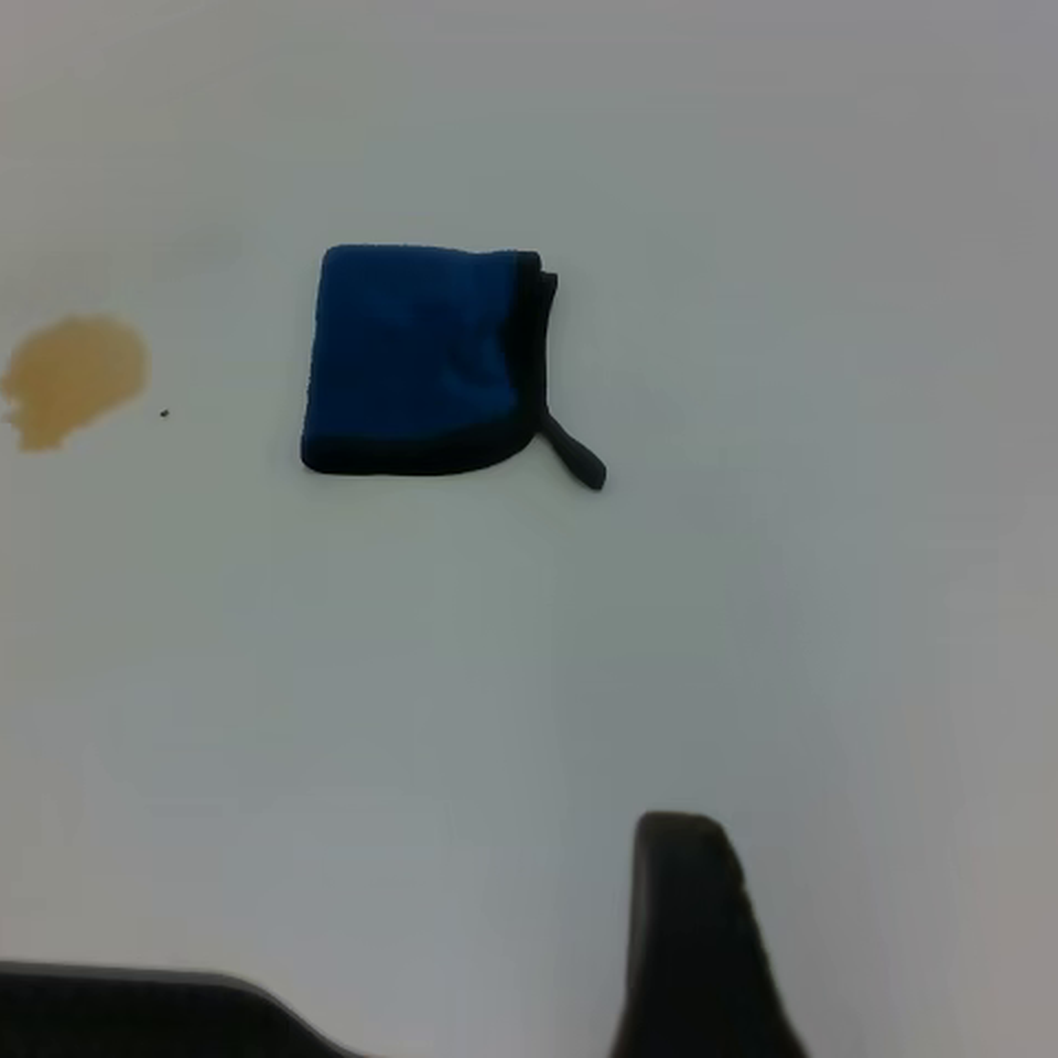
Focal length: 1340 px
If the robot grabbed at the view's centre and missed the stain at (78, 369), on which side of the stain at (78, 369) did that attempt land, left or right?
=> right
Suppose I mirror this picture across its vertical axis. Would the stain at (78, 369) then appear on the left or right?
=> right
